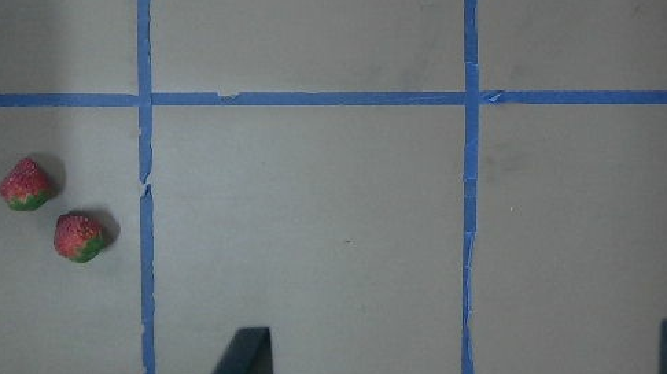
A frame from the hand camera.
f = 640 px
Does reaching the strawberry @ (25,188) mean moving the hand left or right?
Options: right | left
left
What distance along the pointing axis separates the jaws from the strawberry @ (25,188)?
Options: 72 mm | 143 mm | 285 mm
285 mm
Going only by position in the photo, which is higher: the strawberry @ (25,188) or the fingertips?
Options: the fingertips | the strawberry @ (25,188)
the strawberry @ (25,188)
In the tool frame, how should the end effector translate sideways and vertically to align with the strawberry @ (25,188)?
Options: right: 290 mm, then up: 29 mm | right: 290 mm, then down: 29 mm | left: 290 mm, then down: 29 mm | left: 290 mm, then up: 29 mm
left: 290 mm, then down: 29 mm
